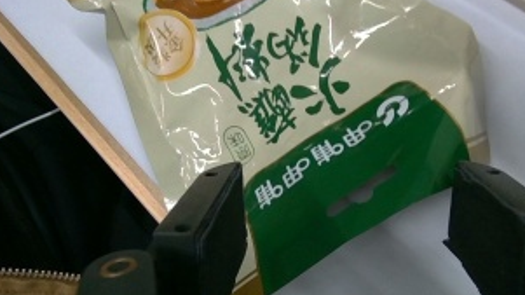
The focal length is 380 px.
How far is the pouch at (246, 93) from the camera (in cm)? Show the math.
Physical size ≈ 13.3 cm
Opposite edges: (145, 147), (426, 0)
Size in the image = sqrt((426 - 145)^2 + (147 - 0)^2) = 317 px
Distance = focal length * physical size / size in the image = 380 * 13.3 / 317 = 15.9 cm
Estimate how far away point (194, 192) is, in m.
0.085
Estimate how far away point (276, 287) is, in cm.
13.7
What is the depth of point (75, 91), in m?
0.181
